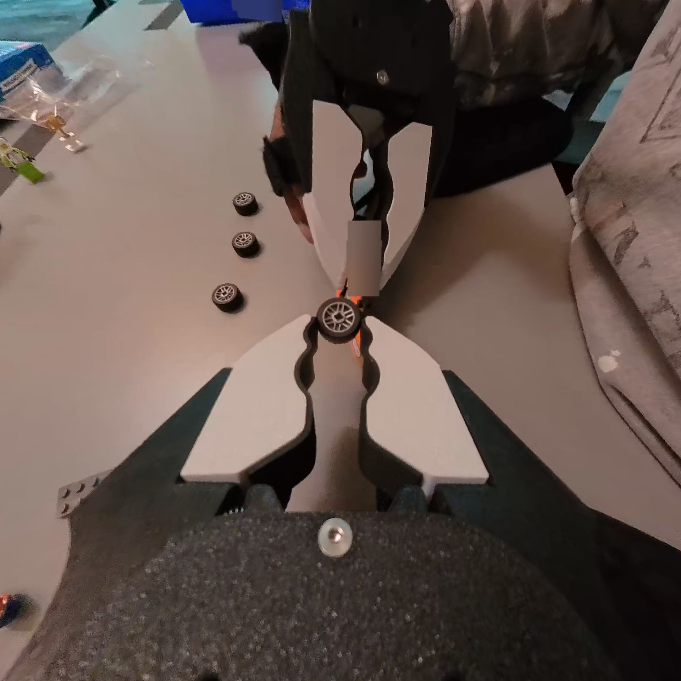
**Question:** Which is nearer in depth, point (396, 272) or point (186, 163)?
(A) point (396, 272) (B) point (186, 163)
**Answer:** A

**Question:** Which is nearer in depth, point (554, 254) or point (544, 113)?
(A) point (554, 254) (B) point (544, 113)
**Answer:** A

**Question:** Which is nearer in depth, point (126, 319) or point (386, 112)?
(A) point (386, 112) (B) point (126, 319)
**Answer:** A

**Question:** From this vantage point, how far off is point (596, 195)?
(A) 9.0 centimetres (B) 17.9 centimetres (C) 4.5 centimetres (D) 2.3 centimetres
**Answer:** B

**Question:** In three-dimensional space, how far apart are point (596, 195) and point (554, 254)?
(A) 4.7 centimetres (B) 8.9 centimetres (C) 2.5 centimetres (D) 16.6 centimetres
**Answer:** A

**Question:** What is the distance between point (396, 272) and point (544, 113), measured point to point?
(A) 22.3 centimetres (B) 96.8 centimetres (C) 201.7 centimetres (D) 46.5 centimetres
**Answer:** A

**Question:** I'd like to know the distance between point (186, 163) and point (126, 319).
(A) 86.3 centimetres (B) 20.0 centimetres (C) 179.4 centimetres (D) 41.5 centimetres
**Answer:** B

